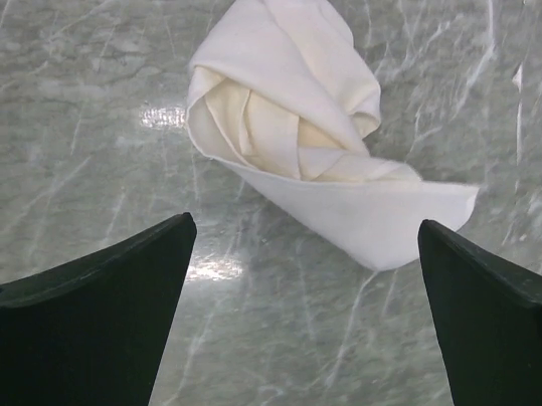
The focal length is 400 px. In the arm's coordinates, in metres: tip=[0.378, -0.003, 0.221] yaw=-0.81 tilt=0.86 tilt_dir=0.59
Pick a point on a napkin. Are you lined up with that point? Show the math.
Napkin: pixel (285, 93)
Going straight down, the gripper lands at: (275, 194)
Error right in the image ≈ 0.005 m
Error up in the image ≈ 0.075 m
Image right, in the arm's axes = (cos(yaw), sin(yaw)) = (cos(-0.81), sin(-0.81)) = (0.689, -0.724)
Image up, in the arm's axes = (-sin(yaw), cos(yaw)) = (0.724, 0.689)
Move = error right · image right + error up · image up = 0.005 · (0.689, -0.724) + 0.075 · (0.724, 0.689) = (0.058, 0.048) m
New position = tip + move = (0.378, -0.003) + (0.058, 0.048) = (0.436, 0.045) m
Length of the move = √(0.058² + 0.048²) = 0.075 m
Lined up (within 0.02 m)? 0.075 ≥ 0.02, so no
